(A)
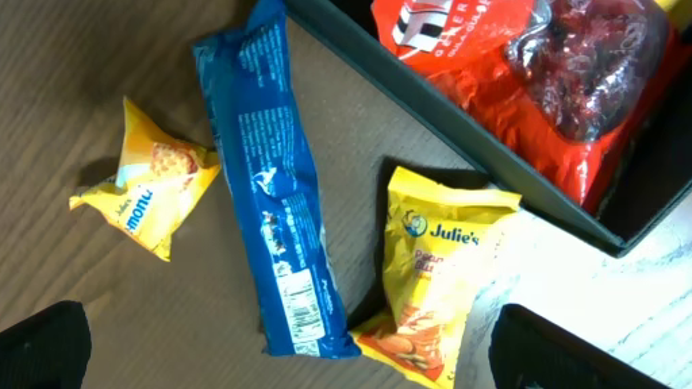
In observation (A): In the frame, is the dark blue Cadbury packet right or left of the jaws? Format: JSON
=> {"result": "left"}
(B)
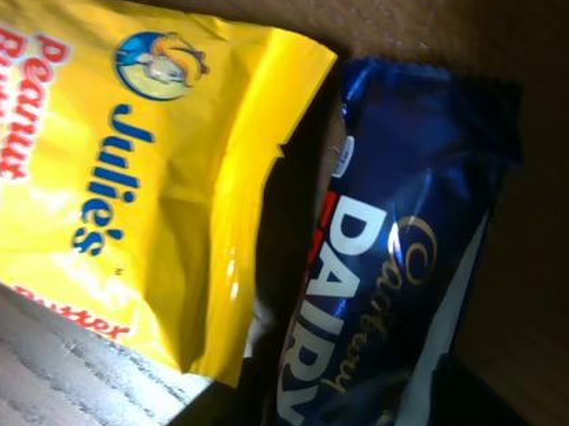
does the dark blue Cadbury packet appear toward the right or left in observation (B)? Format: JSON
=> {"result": "right"}
